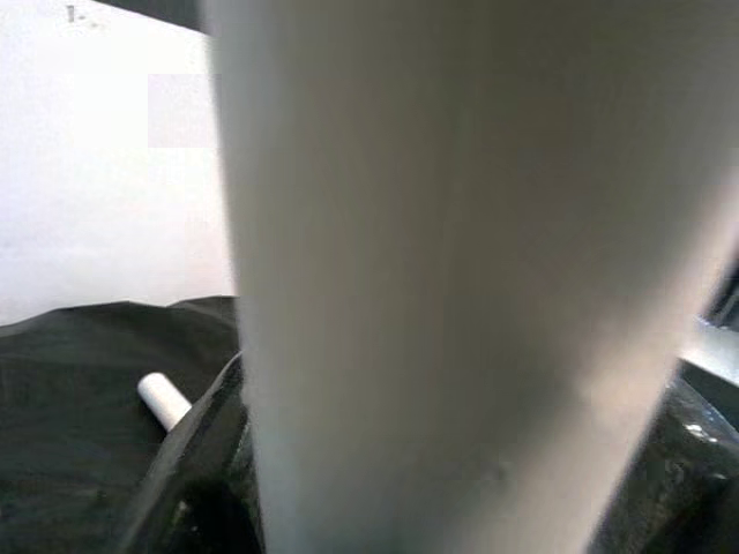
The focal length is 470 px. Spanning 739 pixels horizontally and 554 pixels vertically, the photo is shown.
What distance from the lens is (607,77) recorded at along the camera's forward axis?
0.047 meters

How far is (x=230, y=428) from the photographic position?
0.220 ft

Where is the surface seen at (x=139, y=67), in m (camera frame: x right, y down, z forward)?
(-0.254, -0.227, 0.505)

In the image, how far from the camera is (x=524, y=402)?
0.059 metres

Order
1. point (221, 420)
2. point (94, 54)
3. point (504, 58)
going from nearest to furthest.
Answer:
point (504, 58) < point (221, 420) < point (94, 54)

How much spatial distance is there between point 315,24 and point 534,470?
61 mm

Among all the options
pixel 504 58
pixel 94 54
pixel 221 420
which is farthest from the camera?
pixel 94 54

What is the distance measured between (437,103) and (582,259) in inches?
0.94

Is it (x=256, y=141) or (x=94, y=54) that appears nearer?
(x=256, y=141)

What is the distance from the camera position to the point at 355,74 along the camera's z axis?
0.050 meters

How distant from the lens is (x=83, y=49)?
45.4 centimetres

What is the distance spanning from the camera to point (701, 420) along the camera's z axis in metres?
0.063

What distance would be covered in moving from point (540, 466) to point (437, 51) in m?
0.053

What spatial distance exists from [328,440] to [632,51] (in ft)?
0.190

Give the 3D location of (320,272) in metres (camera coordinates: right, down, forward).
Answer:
(-0.007, -0.001, 0.060)

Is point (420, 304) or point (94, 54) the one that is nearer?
point (420, 304)

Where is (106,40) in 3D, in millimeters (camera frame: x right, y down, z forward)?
(-269, -238, 469)

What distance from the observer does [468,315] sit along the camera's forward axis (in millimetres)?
55

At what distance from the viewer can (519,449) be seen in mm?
61

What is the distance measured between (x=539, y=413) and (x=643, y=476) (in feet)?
0.064

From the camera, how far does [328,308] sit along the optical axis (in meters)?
0.060

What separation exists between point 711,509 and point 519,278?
37mm
